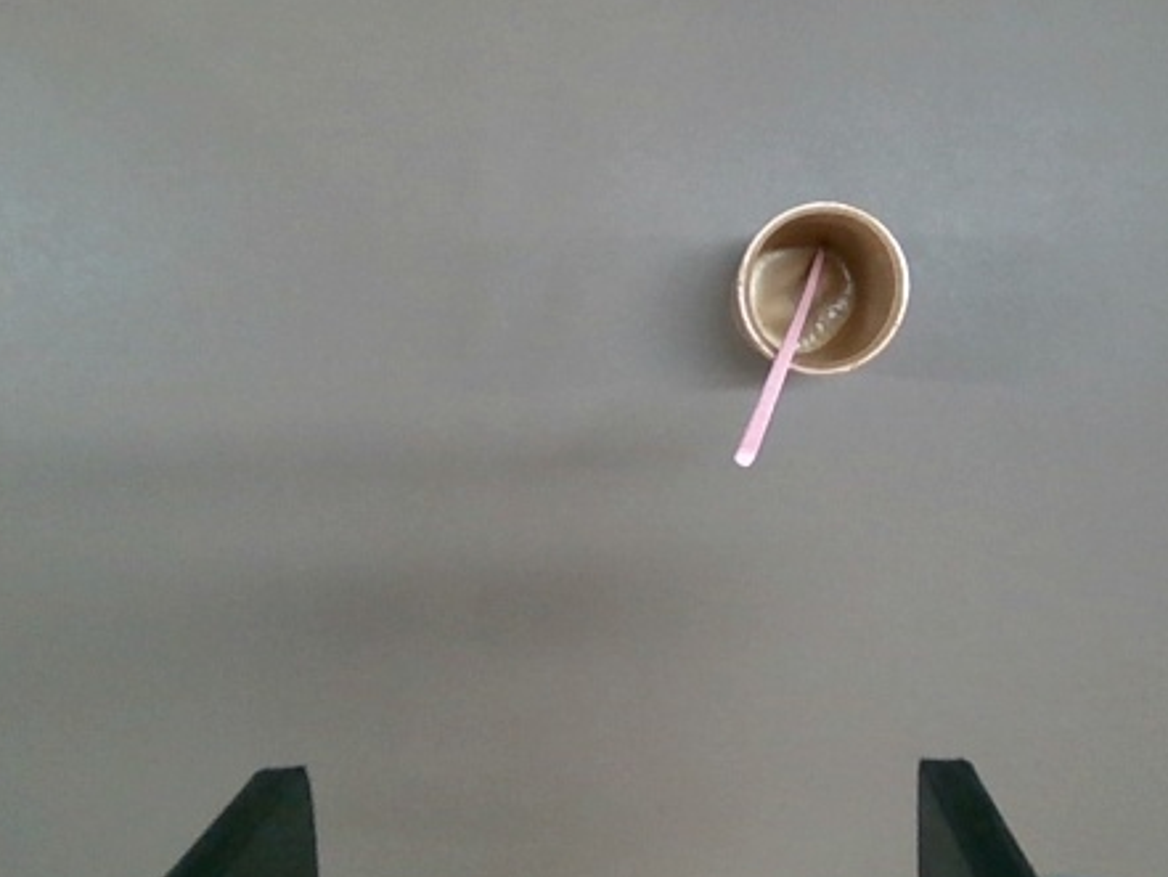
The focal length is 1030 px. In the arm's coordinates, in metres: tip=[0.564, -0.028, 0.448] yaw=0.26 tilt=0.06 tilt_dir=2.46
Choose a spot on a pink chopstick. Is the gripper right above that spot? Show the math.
Pink chopstick: pixel (798, 321)
Where the gripper would land: (684, 454)
Offset right in the image ≈ 0.062 m
Offset up in the image ≈ 0.078 m
Image right, in the arm's axes = (cos(yaw), sin(yaw)) = (cos(0.26), sin(0.26)) = (0.966, 0.257)
Image up, in the arm's axes = (-sin(yaw), cos(yaw)) = (-0.257, 0.966)
Move = offset right × image right + offset up × image up = 0.062 × (0.966, 0.257) + 0.078 × (-0.257, 0.966) = (0.040, 0.091) m
New position = tip + move = (0.564, -0.028) + (0.040, 0.091) = (0.604, 0.063) m
Distance to move = √(0.040² + 0.091²) = 0.099 m
Lined up (within 0.02 m)? 0.099 ≥ 0.02, so no
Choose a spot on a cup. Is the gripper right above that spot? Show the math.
Cup: pixel (864, 329)
Where the gripper would land: (684, 454)
Offset right in the image ≈ 0.096 m
Offset up in the image ≈ 0.073 m
Image right, in the arm's axes = (cos(yaw), sin(yaw)) = (cos(0.26), sin(0.26)) = (0.966, 0.257)
Image up, in the arm's axes = (-sin(yaw), cos(yaw)) = (-0.257, 0.966)
Move = offset right × image right + offset up × image up = 0.096 × (0.966, 0.257) + 0.073 × (-0.257, 0.966) = (0.074, 0.095) m
New position = tip + move = (0.564, -0.028) + (0.074, 0.095) = (0.638, 0.067) m
Distance to move = √(0.074² + 0.095²) = 0.120 m
Lined up (within 0.02 m)? 0.120 ≥ 0.02, so no
